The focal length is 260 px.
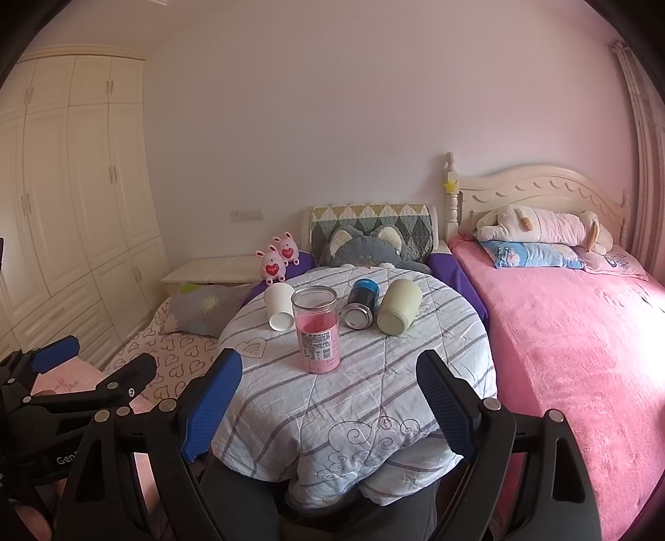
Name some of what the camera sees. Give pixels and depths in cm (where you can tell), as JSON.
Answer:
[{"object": "blue-banded can", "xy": [360, 304], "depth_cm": 48.8}, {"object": "pink bed", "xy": [581, 333]}, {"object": "white paper cup", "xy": [278, 306], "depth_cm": 52.1}, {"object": "pale green cup", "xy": [400, 307], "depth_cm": 45.7}, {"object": "grey cat cushion", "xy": [365, 249], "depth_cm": 121.5}]

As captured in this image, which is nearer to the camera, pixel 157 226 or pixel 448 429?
pixel 448 429

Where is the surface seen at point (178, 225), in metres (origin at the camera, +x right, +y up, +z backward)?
(-1.239, 0.501, -1.838)

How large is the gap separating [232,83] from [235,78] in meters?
0.04

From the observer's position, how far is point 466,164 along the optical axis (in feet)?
3.94

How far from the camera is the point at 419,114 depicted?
3.758 feet

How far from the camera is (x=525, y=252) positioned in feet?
3.26

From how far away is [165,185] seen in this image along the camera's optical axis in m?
1.70

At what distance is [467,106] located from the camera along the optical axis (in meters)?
1.04

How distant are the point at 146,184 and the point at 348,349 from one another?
2.23 m

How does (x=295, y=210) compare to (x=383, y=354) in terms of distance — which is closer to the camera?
(x=383, y=354)

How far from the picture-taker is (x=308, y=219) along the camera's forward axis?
1417 mm

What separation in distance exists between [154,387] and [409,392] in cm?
111.0

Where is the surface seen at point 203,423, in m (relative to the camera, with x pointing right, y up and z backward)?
(-0.044, -0.049, -0.074)

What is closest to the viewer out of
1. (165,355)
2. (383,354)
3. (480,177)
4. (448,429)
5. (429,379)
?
(448,429)

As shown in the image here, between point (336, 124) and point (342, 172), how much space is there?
0.996ft

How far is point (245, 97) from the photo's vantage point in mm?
1300

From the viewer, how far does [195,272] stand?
5.371ft
